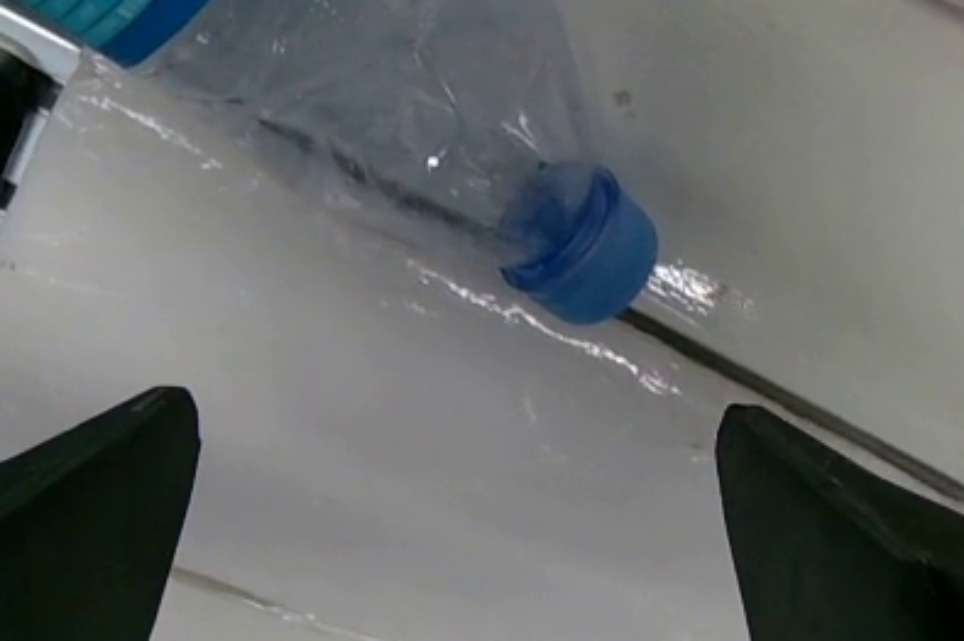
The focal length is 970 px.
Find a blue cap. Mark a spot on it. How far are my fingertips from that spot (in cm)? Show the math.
Where the fingertips would meet: pixel (450, 420), depth ≈ 14.9 cm
Blue cap: pixel (595, 265), depth ≈ 21.1 cm
Forward = object depth − fingertip depth = 21.1 − 14.9 = 6.2 cm
Right of the fingertips ≈ 2.9 cm
Down from the fingertips ≈ -2.7 cm
Distance = √(forward² + right² + down²) = √(6.2² + 2.9² + (-2.7)²) = 7.4 cm
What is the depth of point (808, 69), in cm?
21.7
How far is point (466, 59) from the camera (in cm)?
21.0
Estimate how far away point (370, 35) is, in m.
0.21
